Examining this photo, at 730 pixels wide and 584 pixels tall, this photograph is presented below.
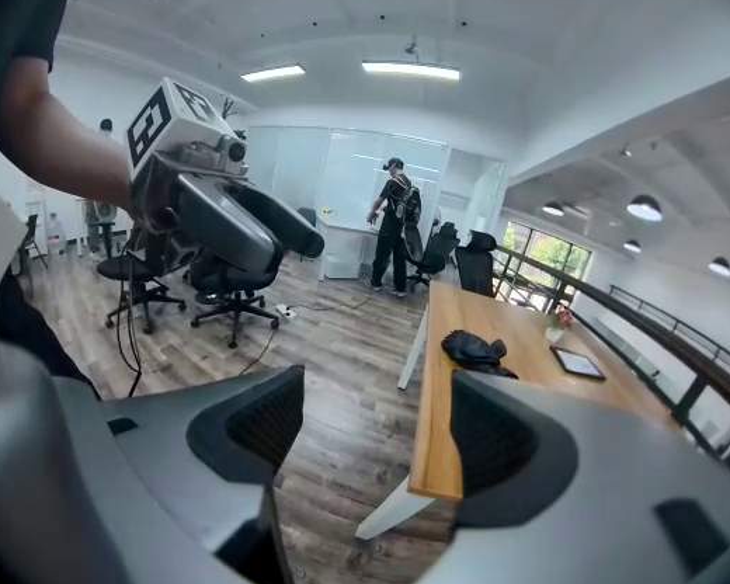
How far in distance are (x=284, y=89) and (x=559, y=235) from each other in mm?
7711

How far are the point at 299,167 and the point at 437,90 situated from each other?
112.48 inches

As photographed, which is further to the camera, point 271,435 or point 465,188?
point 465,188

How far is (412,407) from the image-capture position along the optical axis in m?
1.224

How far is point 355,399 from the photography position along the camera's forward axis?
4.005 feet

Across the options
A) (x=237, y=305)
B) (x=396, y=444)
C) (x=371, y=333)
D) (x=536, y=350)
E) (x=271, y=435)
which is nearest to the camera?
(x=271, y=435)

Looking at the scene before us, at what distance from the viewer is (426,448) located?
0.302 meters

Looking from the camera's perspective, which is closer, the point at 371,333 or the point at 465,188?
the point at 371,333

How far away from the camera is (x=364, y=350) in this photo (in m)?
1.661

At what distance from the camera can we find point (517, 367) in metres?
0.529

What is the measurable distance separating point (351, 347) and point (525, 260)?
211.8 cm

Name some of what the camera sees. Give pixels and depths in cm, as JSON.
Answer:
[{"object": "umbrella", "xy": [479, 351], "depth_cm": 45.7}]

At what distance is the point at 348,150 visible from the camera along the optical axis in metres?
3.295

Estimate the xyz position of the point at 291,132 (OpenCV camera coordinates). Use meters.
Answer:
(-1.515, -3.125, 3.427)

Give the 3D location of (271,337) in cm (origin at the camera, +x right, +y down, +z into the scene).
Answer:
(-71.0, 35.5, 155.2)

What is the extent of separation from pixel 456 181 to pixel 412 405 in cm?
363.4

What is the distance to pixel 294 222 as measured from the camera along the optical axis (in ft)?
0.619

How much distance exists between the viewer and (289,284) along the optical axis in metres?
2.439
